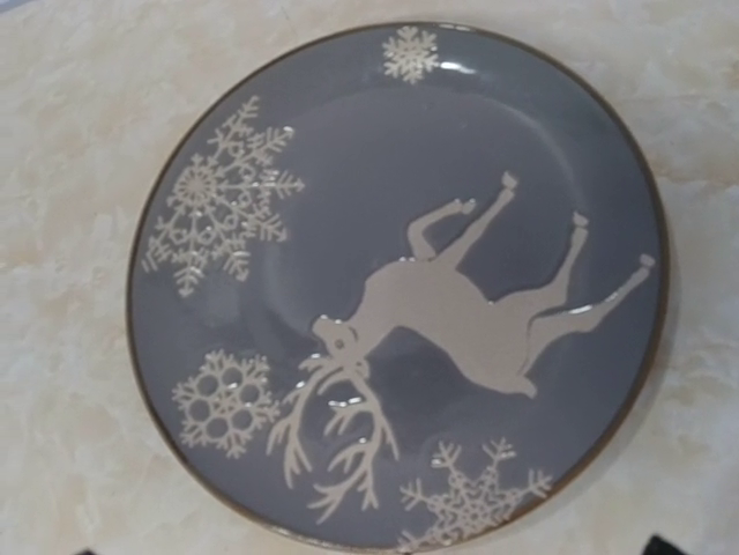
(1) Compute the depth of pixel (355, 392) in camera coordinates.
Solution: ~21.5 cm.
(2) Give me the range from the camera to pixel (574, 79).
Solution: ~21.5 cm.
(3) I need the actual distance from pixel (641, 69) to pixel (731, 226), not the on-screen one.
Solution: ~8.0 cm.
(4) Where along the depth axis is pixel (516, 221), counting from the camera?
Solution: ~21.9 cm.
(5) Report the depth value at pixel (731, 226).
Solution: ~20.6 cm.
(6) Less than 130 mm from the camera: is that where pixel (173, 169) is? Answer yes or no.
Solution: No.
